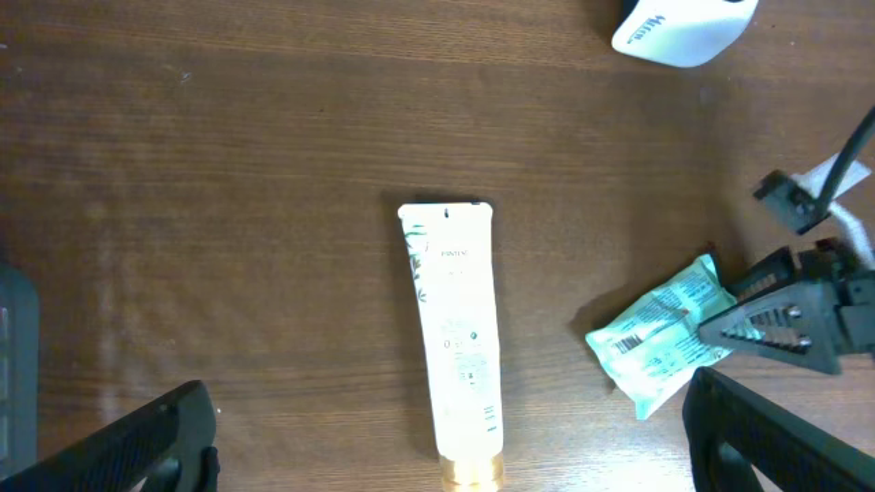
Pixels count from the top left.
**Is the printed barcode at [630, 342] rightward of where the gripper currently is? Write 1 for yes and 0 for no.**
1

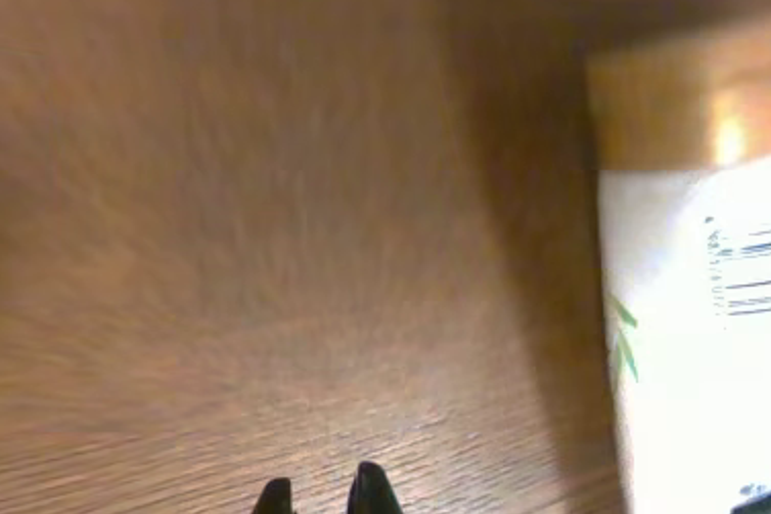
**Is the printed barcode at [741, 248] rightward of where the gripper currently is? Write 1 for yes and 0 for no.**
1

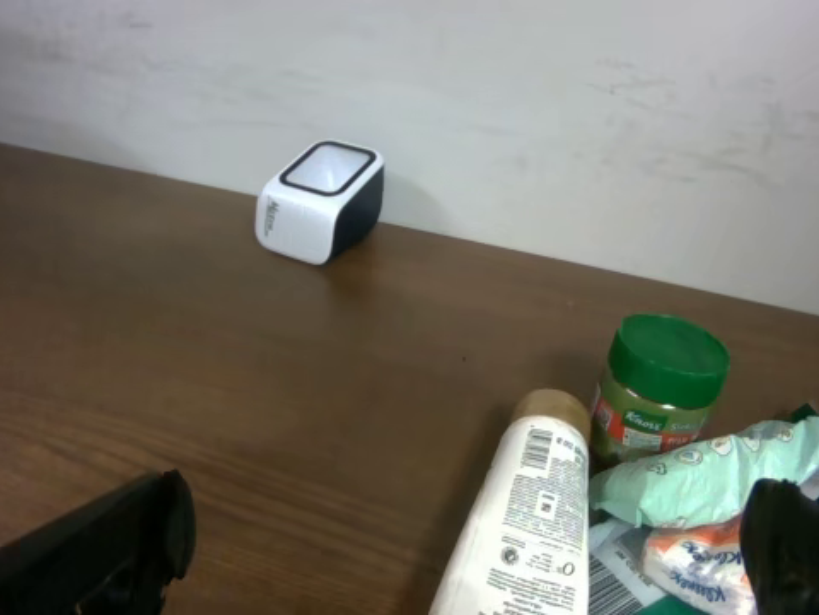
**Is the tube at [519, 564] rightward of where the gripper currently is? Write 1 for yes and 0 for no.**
1

